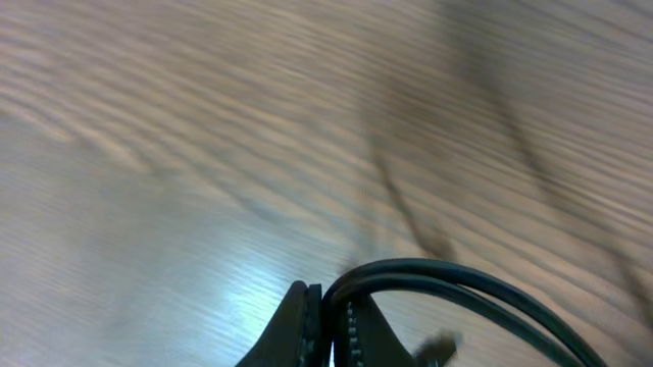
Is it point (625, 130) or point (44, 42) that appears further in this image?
point (44, 42)

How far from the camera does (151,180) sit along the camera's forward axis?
23.6 cm

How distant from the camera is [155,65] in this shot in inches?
9.43

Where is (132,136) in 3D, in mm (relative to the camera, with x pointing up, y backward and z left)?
(35, -238, 143)

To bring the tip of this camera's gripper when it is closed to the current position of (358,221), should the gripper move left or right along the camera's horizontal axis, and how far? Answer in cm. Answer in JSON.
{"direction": "right", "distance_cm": 2.1}

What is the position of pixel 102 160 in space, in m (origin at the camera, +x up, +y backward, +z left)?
(0.017, -0.239, 0.165)

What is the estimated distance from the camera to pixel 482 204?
0.727 feet

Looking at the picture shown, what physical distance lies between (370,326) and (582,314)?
0.223 meters

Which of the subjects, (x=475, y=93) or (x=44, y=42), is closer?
(x=475, y=93)

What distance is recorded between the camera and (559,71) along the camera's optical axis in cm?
22.2

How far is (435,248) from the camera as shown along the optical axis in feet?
0.730

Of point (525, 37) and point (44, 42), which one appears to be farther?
point (44, 42)

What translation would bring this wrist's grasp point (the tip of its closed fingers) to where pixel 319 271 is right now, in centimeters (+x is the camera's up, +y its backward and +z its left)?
(-2.6, -13.1, 0.5)

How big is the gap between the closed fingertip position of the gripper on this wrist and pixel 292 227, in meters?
0.136

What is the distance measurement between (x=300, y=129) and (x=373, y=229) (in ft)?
0.280

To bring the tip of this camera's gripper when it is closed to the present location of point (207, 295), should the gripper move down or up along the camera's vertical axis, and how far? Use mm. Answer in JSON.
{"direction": "down", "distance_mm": 44}

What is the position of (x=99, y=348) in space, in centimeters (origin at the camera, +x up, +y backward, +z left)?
(-11.8, -23.5, 16.4)

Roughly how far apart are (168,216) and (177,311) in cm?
6.7

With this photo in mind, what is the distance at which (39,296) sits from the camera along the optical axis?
23.9cm

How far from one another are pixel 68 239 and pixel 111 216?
0.120 feet

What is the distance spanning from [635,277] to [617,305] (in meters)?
0.021

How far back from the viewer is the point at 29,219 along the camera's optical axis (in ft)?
0.791

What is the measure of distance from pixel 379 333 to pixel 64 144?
0.277m

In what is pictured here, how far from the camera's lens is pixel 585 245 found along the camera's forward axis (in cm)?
21.7

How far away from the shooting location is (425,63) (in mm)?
228
